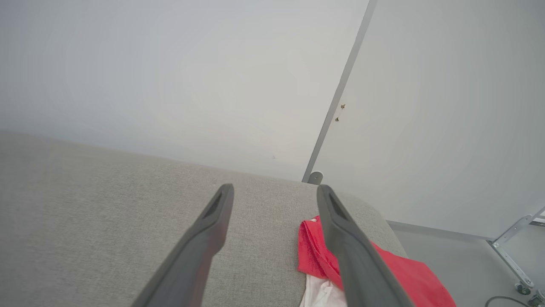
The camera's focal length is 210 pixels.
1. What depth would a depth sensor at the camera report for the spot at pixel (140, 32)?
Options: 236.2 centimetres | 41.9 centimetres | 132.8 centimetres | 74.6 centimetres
41.9 centimetres
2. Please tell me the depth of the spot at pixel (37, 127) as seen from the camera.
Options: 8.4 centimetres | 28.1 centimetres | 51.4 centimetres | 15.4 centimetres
51.4 centimetres
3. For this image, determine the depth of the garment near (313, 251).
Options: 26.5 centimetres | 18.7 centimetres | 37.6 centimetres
26.5 centimetres
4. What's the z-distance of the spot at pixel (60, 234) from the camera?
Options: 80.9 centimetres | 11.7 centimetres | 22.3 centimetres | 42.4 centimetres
22.3 centimetres
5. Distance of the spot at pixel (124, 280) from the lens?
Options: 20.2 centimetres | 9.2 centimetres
20.2 centimetres
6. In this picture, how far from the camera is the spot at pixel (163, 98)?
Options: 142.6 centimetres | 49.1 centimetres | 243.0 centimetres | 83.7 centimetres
49.1 centimetres
